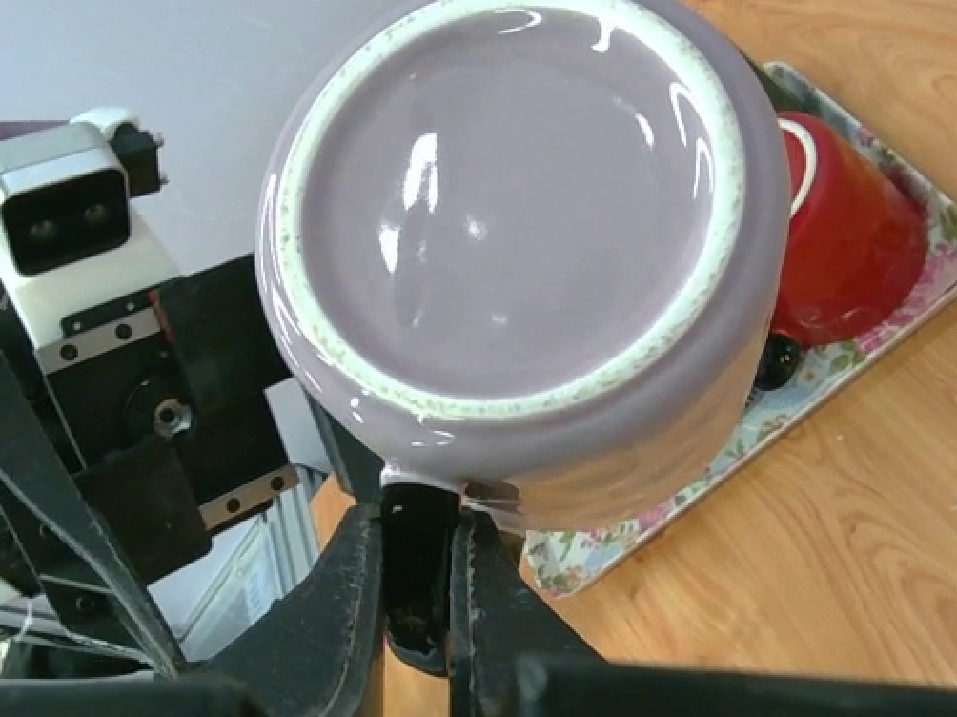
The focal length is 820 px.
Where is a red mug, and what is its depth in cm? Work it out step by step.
Position in the image: (856, 231)
Edges: (846, 340), (855, 149)
Span in the image = sqrt((855 - 846)^2 + (340 - 149)^2) = 191 px
True span: about 9.1 cm
Distance from the camera = focal length * true span / span in the image = 820 * 9.1 / 191 = 39.1 cm
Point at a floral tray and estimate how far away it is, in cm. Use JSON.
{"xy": [570, 555], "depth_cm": 51.1}
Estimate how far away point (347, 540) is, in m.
0.119
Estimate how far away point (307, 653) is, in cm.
8.0
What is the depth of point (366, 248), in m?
0.124
